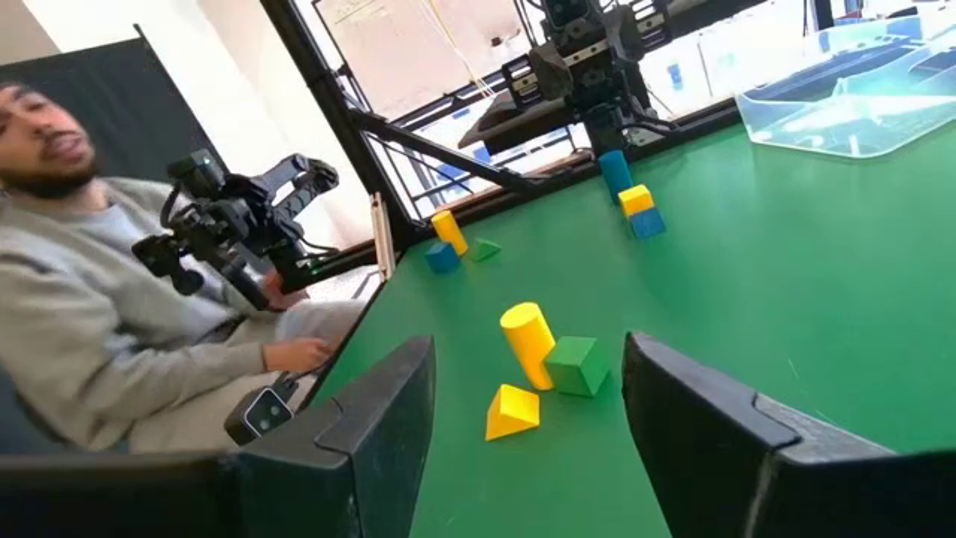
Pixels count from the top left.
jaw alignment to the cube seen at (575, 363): Right: 5 cm, down: 12 cm.
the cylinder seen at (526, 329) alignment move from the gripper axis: Right: 2 cm, down: 10 cm.
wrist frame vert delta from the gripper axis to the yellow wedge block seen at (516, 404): Down: 15 cm.
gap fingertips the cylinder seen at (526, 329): 23 cm.
